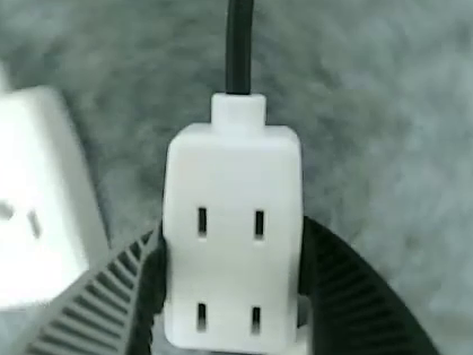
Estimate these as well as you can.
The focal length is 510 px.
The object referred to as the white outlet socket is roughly 5.8 centimetres long.
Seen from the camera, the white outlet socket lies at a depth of 10.9 centimetres.
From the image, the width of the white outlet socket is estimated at 3.0 centimetres.
